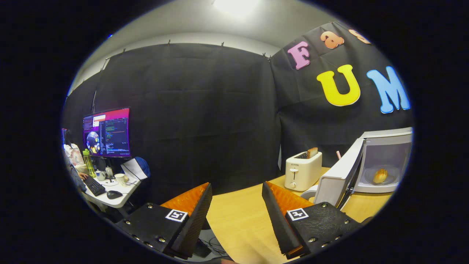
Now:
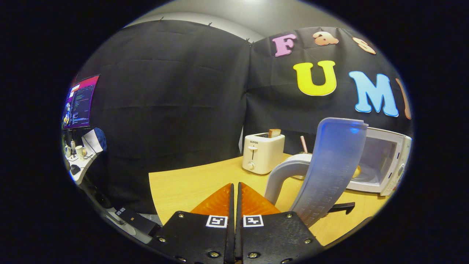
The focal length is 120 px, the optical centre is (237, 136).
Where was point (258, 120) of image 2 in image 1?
[294, 138]
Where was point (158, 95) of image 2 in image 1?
[195, 125]
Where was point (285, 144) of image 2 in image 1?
[323, 159]
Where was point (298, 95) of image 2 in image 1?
[327, 107]
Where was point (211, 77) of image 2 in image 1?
[242, 101]
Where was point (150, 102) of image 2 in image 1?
[189, 132]
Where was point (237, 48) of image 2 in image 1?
[258, 66]
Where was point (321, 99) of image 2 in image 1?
[349, 108]
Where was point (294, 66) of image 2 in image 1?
[318, 78]
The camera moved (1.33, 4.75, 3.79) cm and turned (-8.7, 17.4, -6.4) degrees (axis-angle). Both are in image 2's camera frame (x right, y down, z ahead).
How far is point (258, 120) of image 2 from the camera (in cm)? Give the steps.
In image 1: (294, 138)
Lens distortion: small
Corrected for the turn = (294, 138) rotated by (8.7, -17.4, 6.4) degrees = (255, 124)
Parallax in y = 124 - 120 = 4 px, too small to triangulate
Depth: about 86.6 cm
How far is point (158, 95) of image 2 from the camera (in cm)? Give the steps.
In image 1: (195, 125)
Lens distortion: too large to triangulate
Depth: about 52.5 cm
